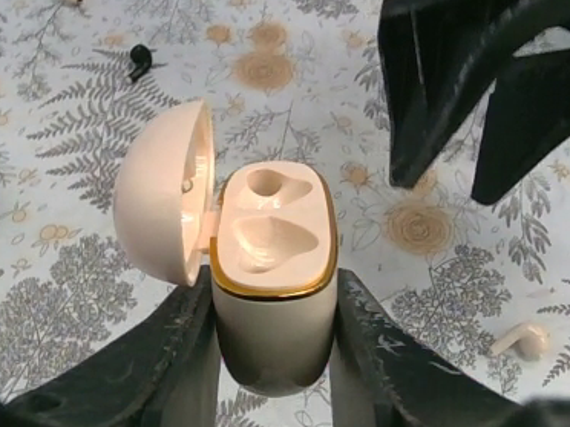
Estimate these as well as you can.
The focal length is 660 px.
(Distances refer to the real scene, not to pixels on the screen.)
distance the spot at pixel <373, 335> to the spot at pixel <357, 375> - 0.015 m
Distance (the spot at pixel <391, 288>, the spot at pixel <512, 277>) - 0.072 m
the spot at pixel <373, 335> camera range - 0.101 m
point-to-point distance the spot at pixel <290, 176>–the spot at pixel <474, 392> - 0.063 m
